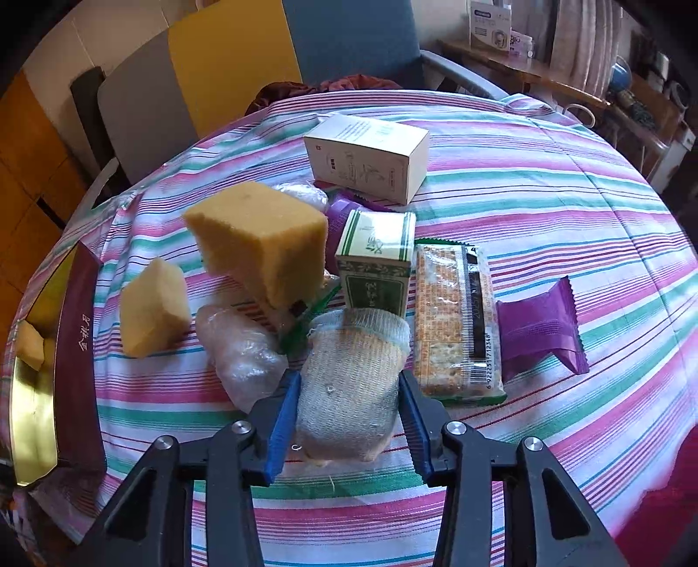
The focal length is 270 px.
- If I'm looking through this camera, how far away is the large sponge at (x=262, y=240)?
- I'd say 11.2 cm.
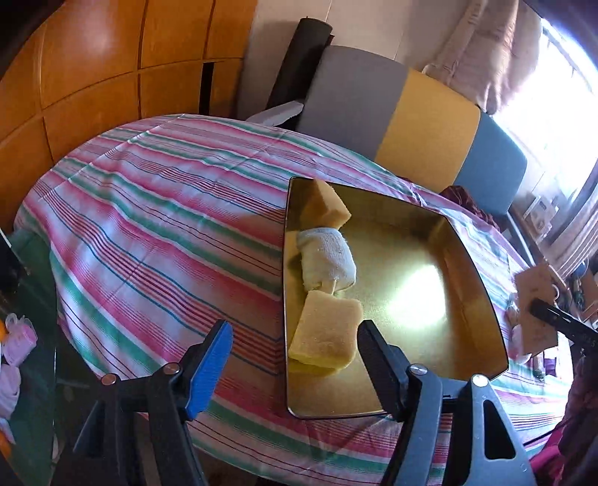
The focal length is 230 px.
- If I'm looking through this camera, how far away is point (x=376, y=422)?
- I'd say 16.5 cm.
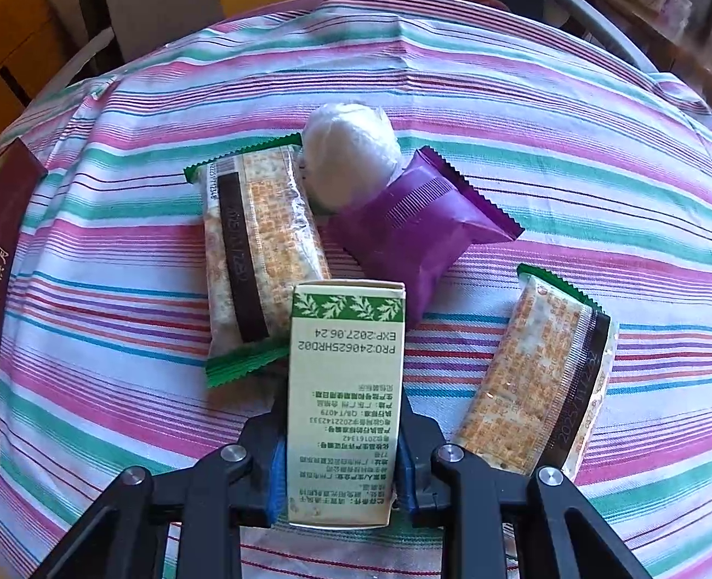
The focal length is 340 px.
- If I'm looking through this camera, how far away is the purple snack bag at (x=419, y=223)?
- I'd say 11.7 cm.
